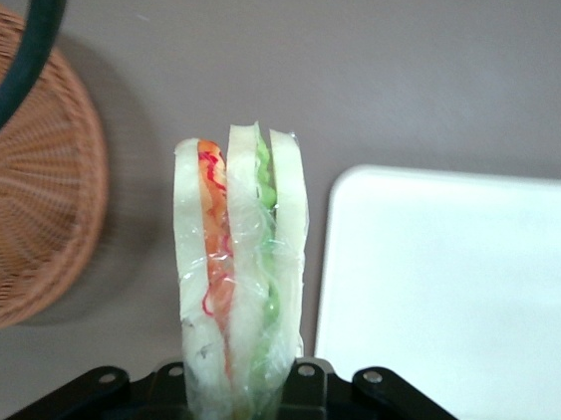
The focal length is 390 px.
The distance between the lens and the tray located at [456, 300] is 37.7 cm.
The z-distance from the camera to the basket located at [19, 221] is 36.7 cm.
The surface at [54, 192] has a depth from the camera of 36.1 cm.
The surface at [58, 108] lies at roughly 35.0 cm from the camera.
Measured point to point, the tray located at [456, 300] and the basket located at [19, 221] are 43.0 cm apart.
